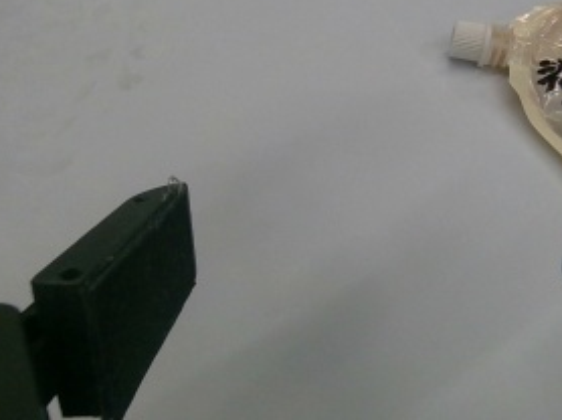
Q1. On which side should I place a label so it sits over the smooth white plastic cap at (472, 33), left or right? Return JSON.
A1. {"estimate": "right"}

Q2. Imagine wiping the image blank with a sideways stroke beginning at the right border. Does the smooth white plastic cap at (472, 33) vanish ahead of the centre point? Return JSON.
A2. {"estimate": "yes"}

